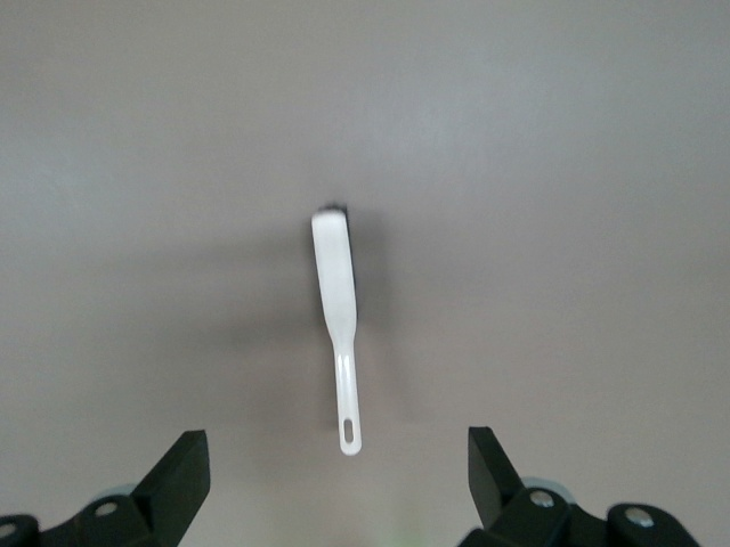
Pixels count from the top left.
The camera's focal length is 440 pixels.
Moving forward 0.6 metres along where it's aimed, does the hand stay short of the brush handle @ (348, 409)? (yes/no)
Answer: No.
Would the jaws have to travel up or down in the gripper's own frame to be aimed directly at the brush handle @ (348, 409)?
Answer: Down.
